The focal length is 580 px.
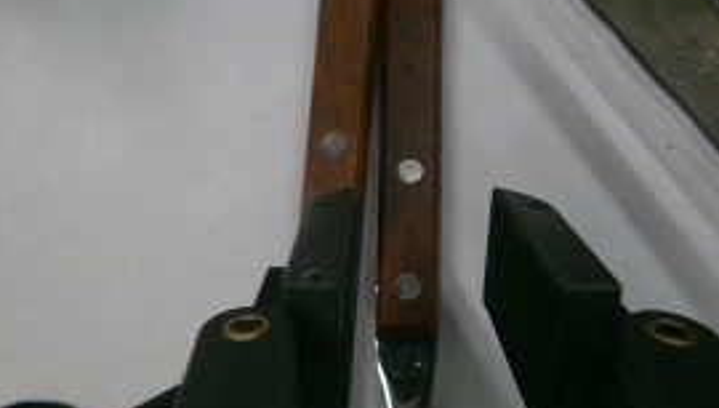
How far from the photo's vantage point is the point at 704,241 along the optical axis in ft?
0.426

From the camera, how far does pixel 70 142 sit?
0.154m

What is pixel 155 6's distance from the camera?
0.558 feet

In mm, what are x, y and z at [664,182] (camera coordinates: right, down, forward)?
(72, -5, 136)

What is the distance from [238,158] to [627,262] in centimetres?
9.6

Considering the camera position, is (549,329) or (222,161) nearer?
(549,329)

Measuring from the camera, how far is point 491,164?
0.464 ft

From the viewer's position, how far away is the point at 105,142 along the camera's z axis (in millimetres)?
153

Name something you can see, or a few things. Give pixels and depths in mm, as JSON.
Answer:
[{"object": "knife", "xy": [411, 140], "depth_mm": 133}]

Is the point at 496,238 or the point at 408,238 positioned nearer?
the point at 496,238

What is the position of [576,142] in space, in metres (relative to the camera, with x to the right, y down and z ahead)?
(0.054, -0.015, 0.142)

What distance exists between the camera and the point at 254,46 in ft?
0.529

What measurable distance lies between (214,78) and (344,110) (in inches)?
1.71

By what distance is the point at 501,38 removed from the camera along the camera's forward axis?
156 mm

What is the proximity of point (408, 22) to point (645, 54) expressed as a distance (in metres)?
0.060

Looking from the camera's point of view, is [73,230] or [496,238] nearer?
[496,238]

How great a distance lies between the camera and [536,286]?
78 mm

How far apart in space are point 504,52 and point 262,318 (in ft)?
0.368
